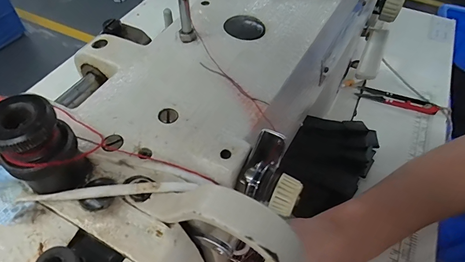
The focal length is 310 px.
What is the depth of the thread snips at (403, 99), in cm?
43.0
